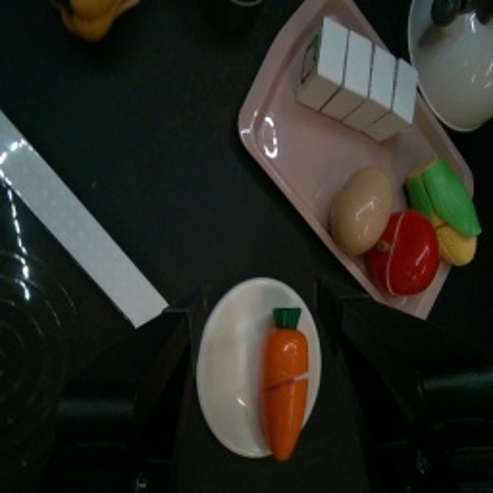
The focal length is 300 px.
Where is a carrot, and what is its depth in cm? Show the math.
Location: (284, 388)
Edge pixels: (264, 385), (307, 385)
Apparent span = 307 - 264 = 43 px
Real span ≈ 2.8 cm
Distance = focal length · real span / apparent span = 300 · 2.8 / 43 = 19.5 cm
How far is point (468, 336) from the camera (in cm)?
30.1
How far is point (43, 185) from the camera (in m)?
0.188
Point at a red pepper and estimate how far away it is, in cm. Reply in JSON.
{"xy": [401, 253], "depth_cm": 23.2}
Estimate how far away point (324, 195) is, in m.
0.256
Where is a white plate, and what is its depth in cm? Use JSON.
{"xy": [230, 415], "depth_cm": 21.1}
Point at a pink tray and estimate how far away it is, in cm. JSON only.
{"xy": [274, 122], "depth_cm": 24.9}
